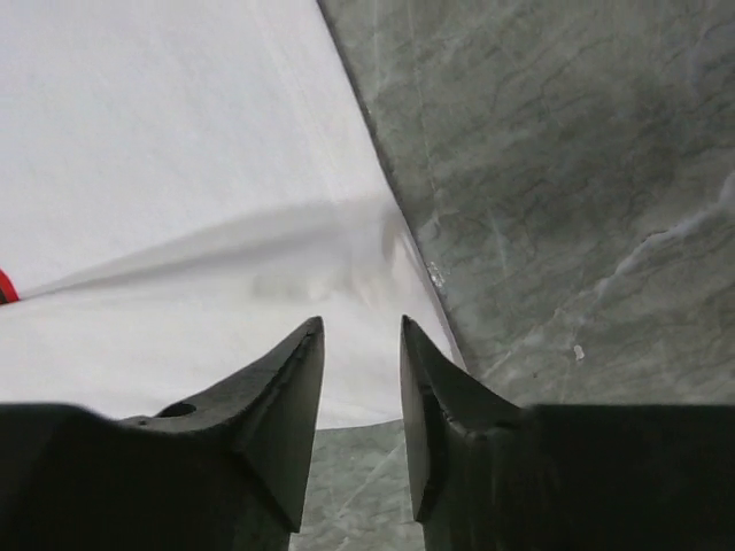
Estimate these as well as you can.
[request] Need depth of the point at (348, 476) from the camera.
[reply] 9.9 inches.
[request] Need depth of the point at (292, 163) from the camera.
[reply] 7.3 inches.
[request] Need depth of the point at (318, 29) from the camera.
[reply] 6.5 inches.
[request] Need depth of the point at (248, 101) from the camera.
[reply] 7.1 inches.
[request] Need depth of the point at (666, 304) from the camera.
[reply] 6.9 inches.
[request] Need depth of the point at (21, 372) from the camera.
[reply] 10.8 inches.
